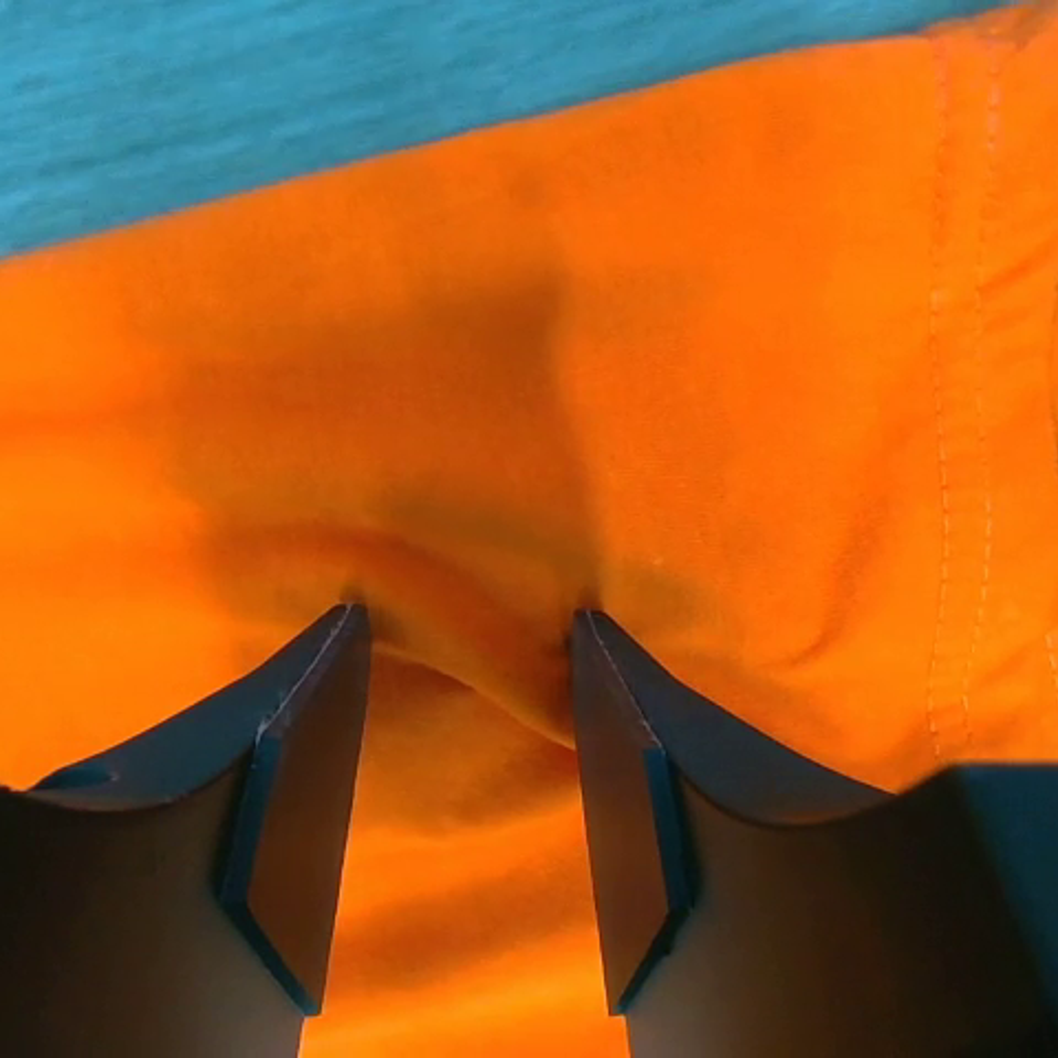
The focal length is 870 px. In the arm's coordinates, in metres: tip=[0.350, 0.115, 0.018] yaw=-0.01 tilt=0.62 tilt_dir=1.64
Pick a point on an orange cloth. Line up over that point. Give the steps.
Orange cloth: pixel (699, 358)
Going straight down, the gripper lands at: (463, 632)
Offset right in the image ≈ 0.038 m
Offset up in the image ≈ 0.046 m
Image right, in the arm's axes = (cos(yaw), sin(yaw)) = (cos(-0.01), sin(-0.01)) = (1.000, -0.010)
Image up, in the arm's axes = (-sin(yaw), cos(yaw)) = (0.010, 1.000)
Move = offset right × image right + offset up × image up = 0.038 × (1.000, -0.010) + 0.046 × (0.010, 1.000) = (0.038, 0.046) m
Goal = tip + move = (0.350, 0.115) + (0.038, 0.046) = (0.388, 0.161) m
Distance to move = √(0.038² + 0.046²) = 0.060 m
Lined up before the move (within 0.02 m)? 0.060 ≥ 0.02, so no
